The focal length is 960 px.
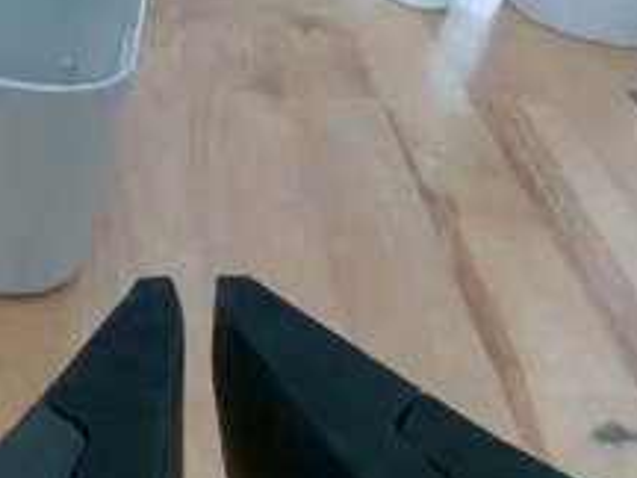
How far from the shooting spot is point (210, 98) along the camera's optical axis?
0.435m

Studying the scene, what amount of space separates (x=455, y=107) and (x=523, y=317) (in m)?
0.155

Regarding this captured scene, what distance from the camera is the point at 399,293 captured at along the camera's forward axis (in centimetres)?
35.2

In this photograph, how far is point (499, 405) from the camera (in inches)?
12.57

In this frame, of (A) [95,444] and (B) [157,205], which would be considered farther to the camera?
(B) [157,205]

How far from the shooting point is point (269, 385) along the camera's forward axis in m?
0.083

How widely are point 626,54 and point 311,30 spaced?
18.9 centimetres

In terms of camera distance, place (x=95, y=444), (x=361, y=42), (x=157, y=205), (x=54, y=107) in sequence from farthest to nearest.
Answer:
(x=361, y=42), (x=157, y=205), (x=54, y=107), (x=95, y=444)

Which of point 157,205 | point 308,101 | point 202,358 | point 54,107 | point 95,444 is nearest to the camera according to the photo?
point 95,444

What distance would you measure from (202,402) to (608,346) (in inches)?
5.91

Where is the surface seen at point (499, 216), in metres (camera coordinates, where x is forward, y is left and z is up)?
(0.412, -0.070, 0.010)

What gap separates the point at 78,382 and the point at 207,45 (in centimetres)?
41.9

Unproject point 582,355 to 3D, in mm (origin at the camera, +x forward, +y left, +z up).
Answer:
(351, -85, -38)

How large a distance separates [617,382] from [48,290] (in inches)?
7.37

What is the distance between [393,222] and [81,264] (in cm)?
13.3

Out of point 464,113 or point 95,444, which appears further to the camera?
point 464,113

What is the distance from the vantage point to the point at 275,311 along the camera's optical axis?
0.097 m

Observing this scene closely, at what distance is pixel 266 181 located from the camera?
0.390m

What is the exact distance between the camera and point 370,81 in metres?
0.486

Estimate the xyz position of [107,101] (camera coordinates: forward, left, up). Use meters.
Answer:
(0.265, 0.060, 0.039)

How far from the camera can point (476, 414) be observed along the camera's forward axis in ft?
1.030

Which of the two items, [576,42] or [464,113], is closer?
[464,113]

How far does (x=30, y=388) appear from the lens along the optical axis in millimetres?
271
